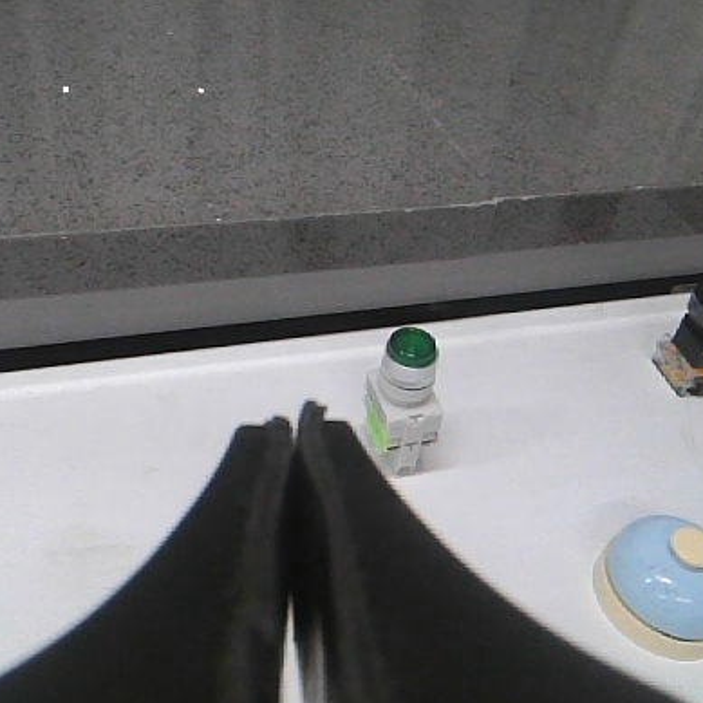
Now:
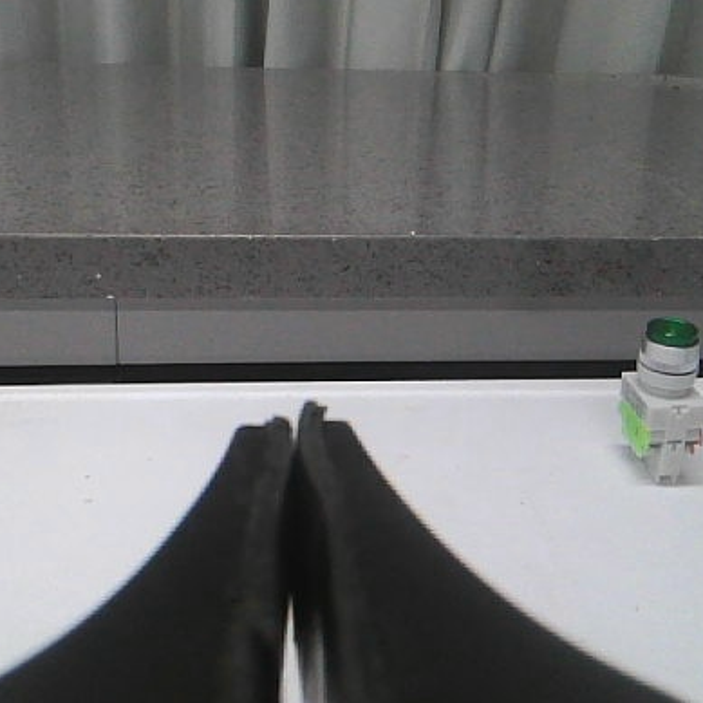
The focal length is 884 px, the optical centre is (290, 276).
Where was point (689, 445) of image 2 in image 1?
[425, 443]
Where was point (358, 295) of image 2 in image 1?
[98, 288]
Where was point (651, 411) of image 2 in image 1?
[390, 422]
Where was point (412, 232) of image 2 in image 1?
[155, 218]
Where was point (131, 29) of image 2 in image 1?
out of view
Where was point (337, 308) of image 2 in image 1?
[76, 296]
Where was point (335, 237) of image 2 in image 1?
[64, 235]
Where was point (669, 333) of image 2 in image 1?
[409, 353]
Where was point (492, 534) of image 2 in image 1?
hidden
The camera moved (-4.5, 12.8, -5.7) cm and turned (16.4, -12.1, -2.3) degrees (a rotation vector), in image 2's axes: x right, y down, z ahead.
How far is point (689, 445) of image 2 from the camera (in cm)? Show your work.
Match in image 1: (425, 443)
Lens distortion: small
Corrected for the turn = (425, 443) rotated by (-16.4, 12.1, 2.3) degrees = (639, 760)
Shift in y = 760 − 445 = 315 px
Pixels from centre = 760 − 276 = 484 px
Depth = (focal length × move down − pixels from centre × move ahead) / shift = (884 × 12.8 − 484 × (-5.7)) / 315 = (11315.2 − (-2758.8)) / 315 = 14074 / 315 = 44.7 cm
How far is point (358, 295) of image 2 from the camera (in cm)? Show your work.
Match in image 1: (98, 288)
Lens distortion: small
Corrected for the turn = (98, 288) rotated by (-16.4, 12.1, 2.3) degrees = (279, 542)
Shift in y = 542 − 295 = 247 px
Pixels from centre = 542 − 276 = 266 px
Depth = (focal length × move down − pixels from centre × move ahead) / shift = (884 × 12.8 − 266 × (-5.7)) / 247 = (11315.2 − (-1516.2)) / 247 = 12831.4 / 247 = 51.9 cm
